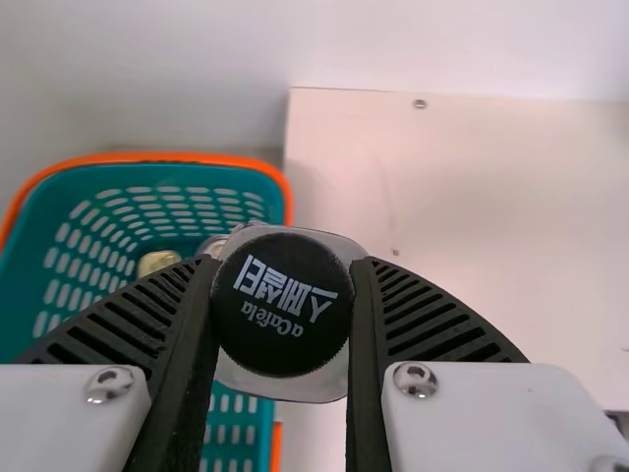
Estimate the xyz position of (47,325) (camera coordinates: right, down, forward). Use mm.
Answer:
(-276, 99, 392)

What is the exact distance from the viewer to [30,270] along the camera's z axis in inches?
14.62

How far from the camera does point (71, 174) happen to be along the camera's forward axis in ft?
1.313

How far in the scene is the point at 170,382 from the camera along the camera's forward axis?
0.246ft

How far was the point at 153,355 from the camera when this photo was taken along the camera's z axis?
0.082 m

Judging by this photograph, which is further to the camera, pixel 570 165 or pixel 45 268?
pixel 570 165

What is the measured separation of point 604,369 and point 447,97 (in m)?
0.359

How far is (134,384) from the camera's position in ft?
0.217

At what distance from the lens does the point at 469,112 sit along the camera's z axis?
50.0 cm

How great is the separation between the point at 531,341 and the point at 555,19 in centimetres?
34.6

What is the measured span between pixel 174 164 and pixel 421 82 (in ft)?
1.062

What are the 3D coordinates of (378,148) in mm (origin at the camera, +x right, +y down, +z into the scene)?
(80, -100, 476)

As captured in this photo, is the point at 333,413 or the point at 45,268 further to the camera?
the point at 45,268

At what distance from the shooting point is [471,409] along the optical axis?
62mm

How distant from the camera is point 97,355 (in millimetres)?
78

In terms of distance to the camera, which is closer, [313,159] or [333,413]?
[333,413]

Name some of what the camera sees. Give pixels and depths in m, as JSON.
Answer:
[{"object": "round black cap", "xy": [282, 303], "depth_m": 0.102}]
